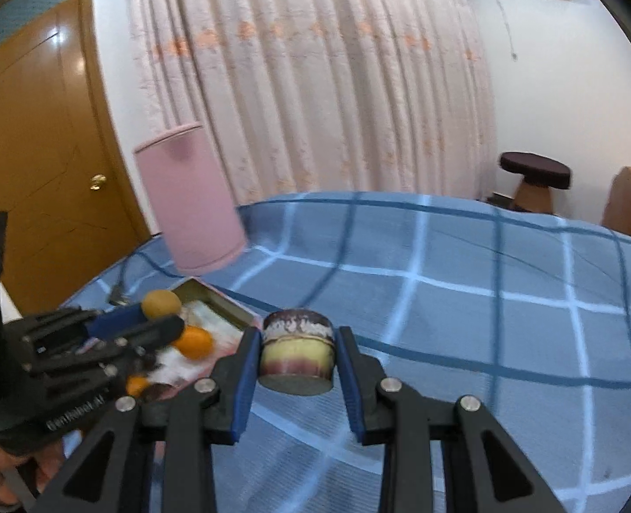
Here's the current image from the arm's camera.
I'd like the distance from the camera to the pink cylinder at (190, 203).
0.358 m
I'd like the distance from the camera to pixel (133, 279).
0.408 m
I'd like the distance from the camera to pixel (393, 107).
1.241 m
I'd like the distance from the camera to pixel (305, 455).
0.153 m
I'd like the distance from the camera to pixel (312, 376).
0.101 m
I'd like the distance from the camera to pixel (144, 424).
0.057 m
